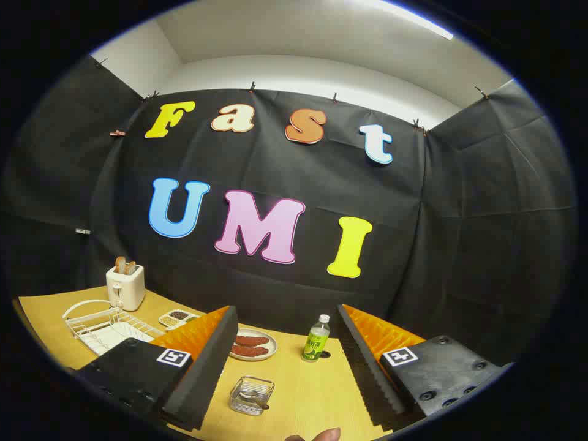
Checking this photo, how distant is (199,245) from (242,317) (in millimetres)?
426

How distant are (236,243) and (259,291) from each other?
0.263 meters

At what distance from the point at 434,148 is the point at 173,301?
1.624 m

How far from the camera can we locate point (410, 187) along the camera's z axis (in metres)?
0.909

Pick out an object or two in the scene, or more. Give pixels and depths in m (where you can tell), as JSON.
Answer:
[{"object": "small divided dish", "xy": [178, 318], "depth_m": 0.576}, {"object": "table", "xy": [291, 386]}, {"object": "round plate", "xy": [253, 345], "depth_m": 0.524}, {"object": "small clear basket", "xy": [251, 391]}, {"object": "toaster", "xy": [125, 286], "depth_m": 0.471}, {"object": "white wire dish rack", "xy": [105, 326]}]

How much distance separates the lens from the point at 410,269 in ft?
2.791

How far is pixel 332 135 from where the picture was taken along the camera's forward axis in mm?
908

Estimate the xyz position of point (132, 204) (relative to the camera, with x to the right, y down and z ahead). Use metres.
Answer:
(-0.852, -0.111, 0.809)

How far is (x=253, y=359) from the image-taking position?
0.441 metres

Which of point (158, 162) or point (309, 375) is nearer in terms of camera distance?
point (309, 375)

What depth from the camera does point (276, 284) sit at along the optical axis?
82.6 cm

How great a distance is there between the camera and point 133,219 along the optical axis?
2.638 ft

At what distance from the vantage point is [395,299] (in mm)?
871

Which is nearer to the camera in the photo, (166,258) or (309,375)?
(309,375)

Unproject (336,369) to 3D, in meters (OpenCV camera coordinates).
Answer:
(0.134, 0.523, 0.440)

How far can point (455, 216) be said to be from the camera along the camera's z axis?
69.5 centimetres

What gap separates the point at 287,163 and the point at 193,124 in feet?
1.936

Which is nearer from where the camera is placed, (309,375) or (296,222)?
(309,375)
